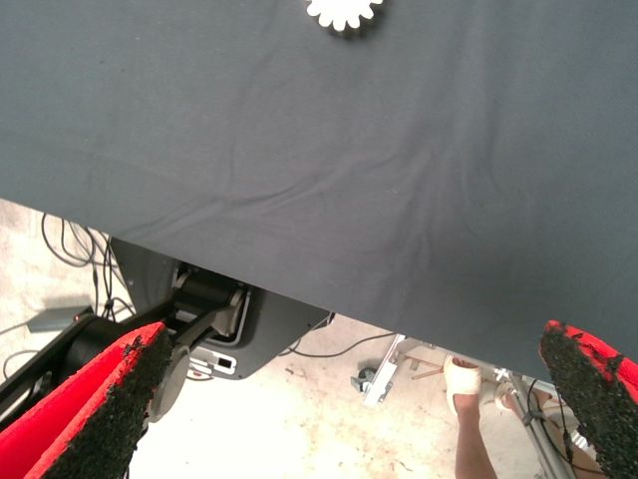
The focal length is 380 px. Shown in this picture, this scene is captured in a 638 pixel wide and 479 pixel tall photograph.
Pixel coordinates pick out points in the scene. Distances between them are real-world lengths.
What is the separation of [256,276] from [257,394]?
48.88 inches

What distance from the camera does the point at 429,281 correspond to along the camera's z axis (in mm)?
328

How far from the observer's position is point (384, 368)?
3.864 feet

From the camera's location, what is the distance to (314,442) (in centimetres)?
146.3

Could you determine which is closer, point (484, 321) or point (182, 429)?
point (484, 321)

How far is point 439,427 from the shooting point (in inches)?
55.22

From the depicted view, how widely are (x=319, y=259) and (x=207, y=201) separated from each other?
10.7 cm

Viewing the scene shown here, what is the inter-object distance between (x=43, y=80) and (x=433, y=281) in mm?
359

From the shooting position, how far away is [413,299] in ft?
1.098

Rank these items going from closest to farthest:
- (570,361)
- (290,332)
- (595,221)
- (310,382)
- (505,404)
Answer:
1. (570,361)
2. (595,221)
3. (290,332)
4. (505,404)
5. (310,382)

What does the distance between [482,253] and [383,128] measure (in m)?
0.132

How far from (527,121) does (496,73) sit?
0.043 m

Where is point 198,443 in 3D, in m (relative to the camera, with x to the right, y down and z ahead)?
(-0.501, 0.830, 1.505)

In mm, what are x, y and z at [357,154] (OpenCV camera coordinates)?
(25, -63, 303)

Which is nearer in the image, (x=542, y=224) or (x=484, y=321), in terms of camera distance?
(x=542, y=224)

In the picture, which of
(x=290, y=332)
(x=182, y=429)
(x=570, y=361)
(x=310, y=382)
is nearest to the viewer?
(x=570, y=361)

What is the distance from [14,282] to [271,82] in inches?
61.31

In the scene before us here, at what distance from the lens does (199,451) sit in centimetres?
151.5

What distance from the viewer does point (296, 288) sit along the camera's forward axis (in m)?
0.342

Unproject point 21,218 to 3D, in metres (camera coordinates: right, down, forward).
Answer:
(-1.053, -0.056, 1.312)

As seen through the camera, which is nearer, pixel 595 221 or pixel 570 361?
pixel 570 361

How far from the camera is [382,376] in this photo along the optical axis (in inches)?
46.73

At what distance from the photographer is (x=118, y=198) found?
1.085ft
